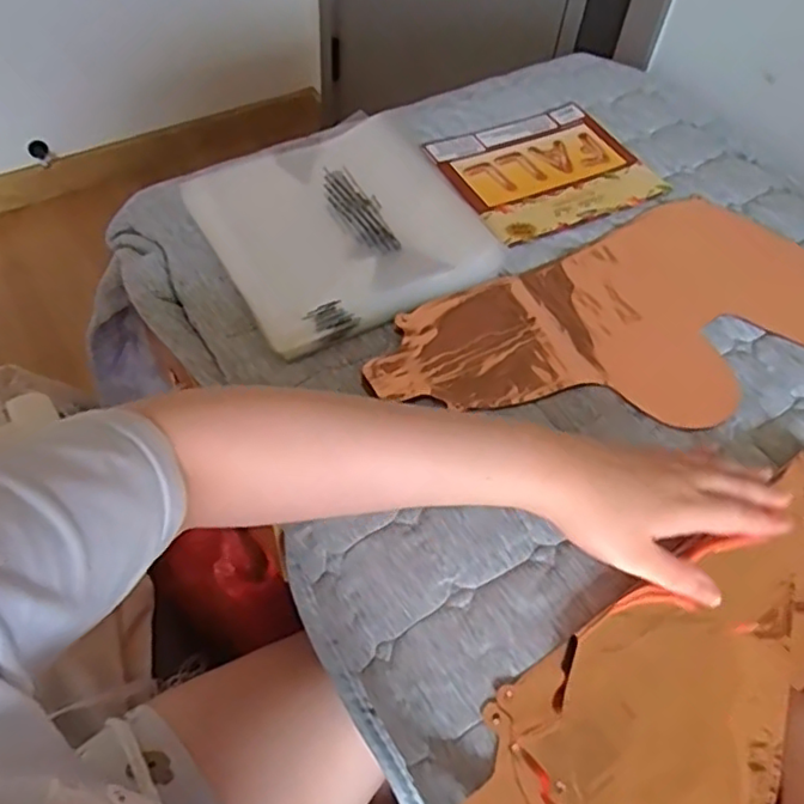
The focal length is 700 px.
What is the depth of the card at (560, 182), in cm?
69.6
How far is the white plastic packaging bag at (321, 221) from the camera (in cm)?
61.3
